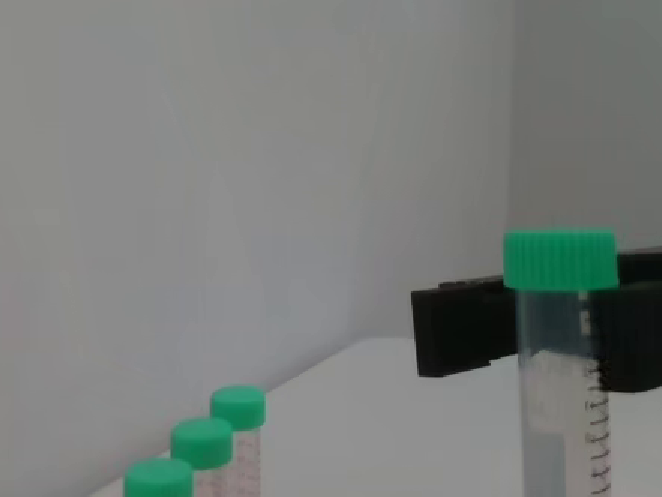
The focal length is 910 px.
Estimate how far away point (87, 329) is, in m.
0.56
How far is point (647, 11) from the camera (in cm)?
103.2
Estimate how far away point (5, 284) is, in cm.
50.7
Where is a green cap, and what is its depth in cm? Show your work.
Position in the image: (242, 406)
Edges: (210, 408), (264, 408)
Apparent size = 264 − 210 = 54 px
True size ≈ 2.2 cm
Depth = focal length × true size / apparent size = 910 × 2.2 / 54 = 37.1 cm
